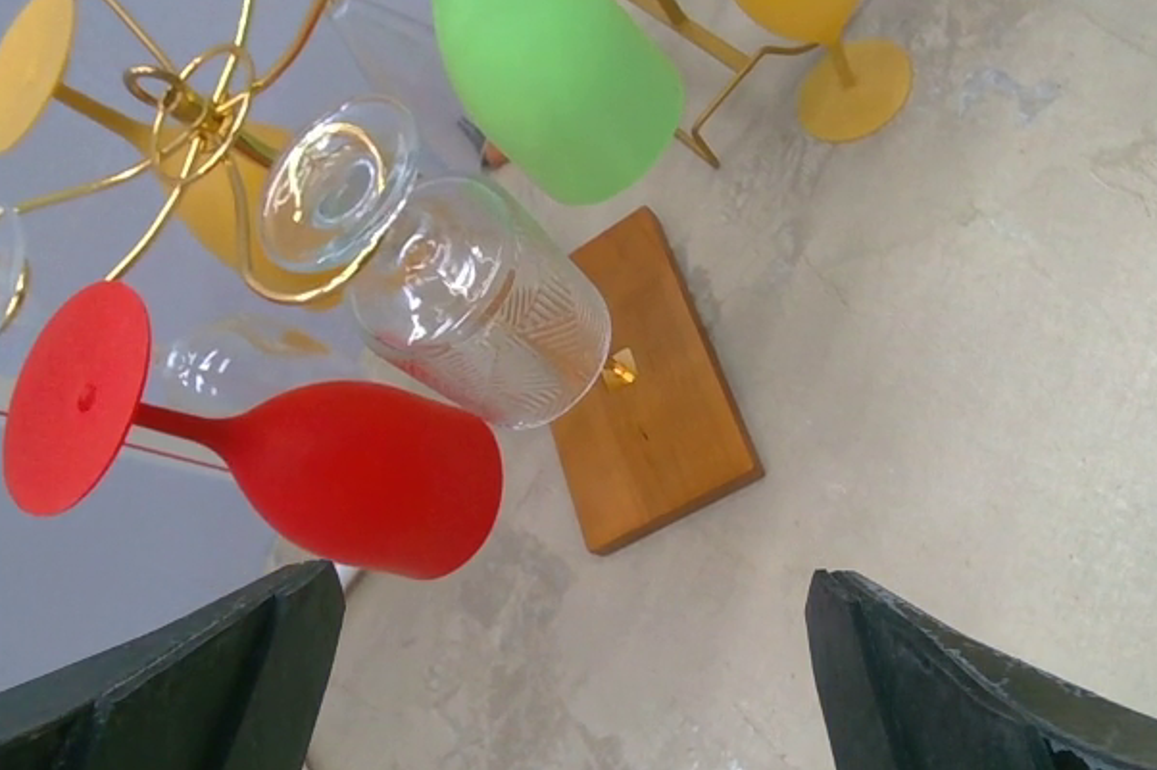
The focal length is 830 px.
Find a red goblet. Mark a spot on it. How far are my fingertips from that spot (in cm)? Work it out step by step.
Where the fingertips would meet: at (569, 578), depth: about 14.8 cm
Red goblet: at (360, 463), depth: about 31.6 cm
Forward = object depth - fingertip depth = 31.6 - 14.8 = 16.8 cm
Right of the fingertips: about -8.9 cm
Down from the fingertips: about -1.6 cm
Total distance = sqrt(forward^2 + right^2 + down^2) = sqrt(16.8^2 + (-8.9)^2 + (-1.6)^2) = 19.1 cm
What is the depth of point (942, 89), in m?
0.50
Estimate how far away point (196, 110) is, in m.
0.30
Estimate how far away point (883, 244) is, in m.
0.49
